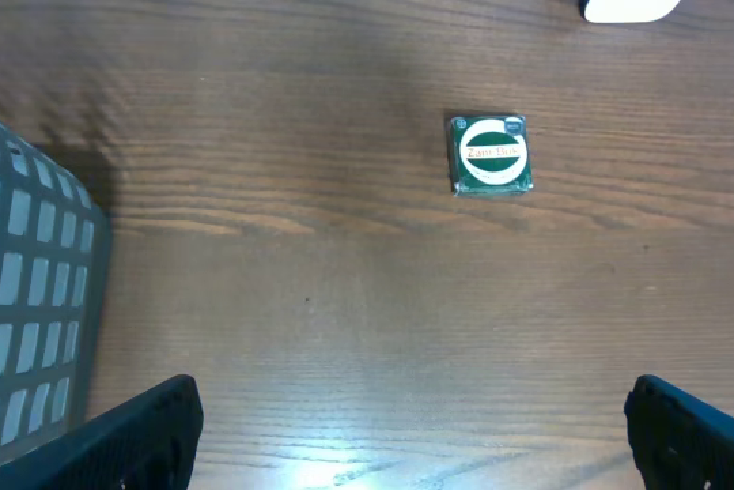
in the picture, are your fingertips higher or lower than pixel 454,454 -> higher
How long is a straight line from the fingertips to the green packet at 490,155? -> 296 mm
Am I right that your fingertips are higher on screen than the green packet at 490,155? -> no
